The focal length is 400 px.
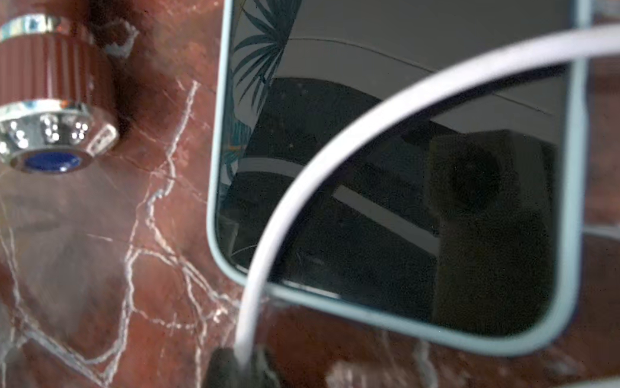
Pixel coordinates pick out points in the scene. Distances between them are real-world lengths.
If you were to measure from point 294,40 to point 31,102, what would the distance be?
69 mm

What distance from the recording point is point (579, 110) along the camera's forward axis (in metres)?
0.075

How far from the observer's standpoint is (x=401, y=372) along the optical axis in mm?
96

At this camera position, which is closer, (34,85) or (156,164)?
(34,85)

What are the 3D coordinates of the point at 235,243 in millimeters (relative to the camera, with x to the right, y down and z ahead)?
(-19, 11, 100)

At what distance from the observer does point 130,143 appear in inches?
4.82

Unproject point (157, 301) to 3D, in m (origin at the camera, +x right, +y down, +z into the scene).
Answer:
(-0.046, 0.030, 0.119)

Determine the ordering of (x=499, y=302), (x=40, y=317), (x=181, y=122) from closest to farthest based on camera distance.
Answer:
1. (x=499, y=302)
2. (x=181, y=122)
3. (x=40, y=317)

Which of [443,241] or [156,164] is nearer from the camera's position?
[443,241]

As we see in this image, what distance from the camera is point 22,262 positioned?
0.141m

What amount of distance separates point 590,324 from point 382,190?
4.1cm

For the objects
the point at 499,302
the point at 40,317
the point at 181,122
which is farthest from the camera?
the point at 40,317

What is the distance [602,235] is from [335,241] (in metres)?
0.047

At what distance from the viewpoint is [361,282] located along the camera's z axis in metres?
0.090

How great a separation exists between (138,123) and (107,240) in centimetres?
3.8

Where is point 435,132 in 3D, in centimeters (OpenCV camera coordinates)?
(2.4, -1.2, 8.4)

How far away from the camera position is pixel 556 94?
7.7 centimetres

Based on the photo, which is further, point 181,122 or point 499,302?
point 181,122

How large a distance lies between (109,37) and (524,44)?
4.77 inches

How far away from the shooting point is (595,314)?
0.085 meters

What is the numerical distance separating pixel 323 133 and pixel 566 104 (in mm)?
43

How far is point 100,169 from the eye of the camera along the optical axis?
0.127 m

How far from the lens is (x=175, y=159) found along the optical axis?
0.382 ft
